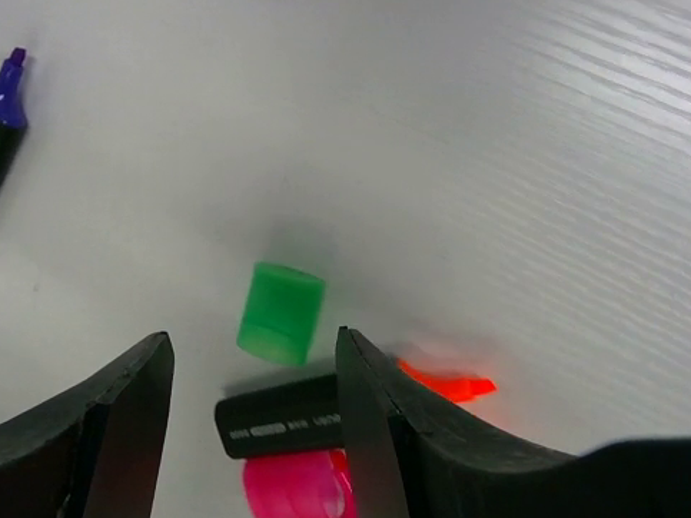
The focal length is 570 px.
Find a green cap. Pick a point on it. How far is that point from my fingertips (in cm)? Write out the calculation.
Where the fingertips would meet: pixel (253, 343), depth ≈ 14.9 cm
Green cap: pixel (285, 295), depth ≈ 19.4 cm
Forward = object depth − fingertip depth = 19.4 − 14.9 = 4.5 cm
Right of the fingertips ≈ 0.9 cm
Down from the fingertips ≈ -1.1 cm
Total distance = √(forward² + right² + down²) = √(4.5² + 0.9² + (-1.1)²) = 4.7 cm
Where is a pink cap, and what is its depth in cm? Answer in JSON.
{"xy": [304, 487], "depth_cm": 20.1}
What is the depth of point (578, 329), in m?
0.172
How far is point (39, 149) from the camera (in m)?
0.231
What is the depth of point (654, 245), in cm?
16.2
